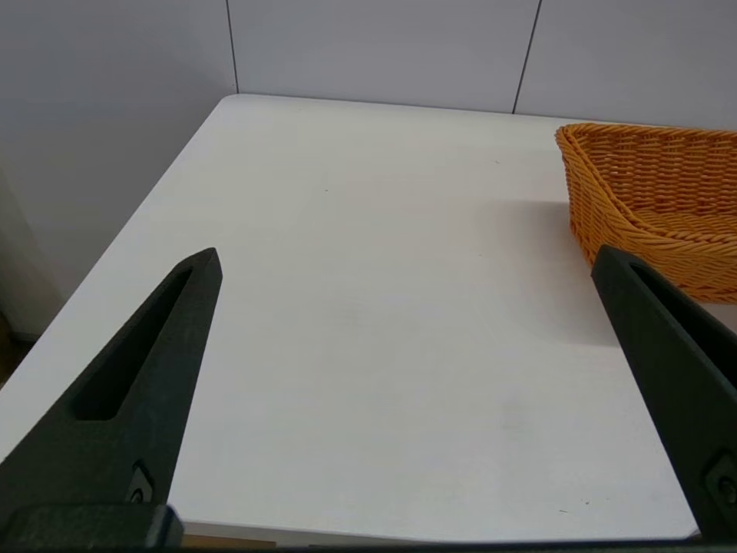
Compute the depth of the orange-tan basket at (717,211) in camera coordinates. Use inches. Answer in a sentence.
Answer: From where the picture was taken, the orange-tan basket at (717,211) is about 20.3 inches away.
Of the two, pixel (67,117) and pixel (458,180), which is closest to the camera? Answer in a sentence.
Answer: Pixel (67,117) and pixel (458,180) differ in depth, and the closer of them is pixel (458,180).
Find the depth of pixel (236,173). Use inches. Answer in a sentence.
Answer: Measured from the camera, pixel (236,173) is 21.2 inches away.
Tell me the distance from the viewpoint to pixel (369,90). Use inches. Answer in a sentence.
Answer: The range from the camera to pixel (369,90) is 27.6 inches.
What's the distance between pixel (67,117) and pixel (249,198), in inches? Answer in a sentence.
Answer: The estimated distance from pixel (249,198) to pixel (67,117) is 17.3 inches.
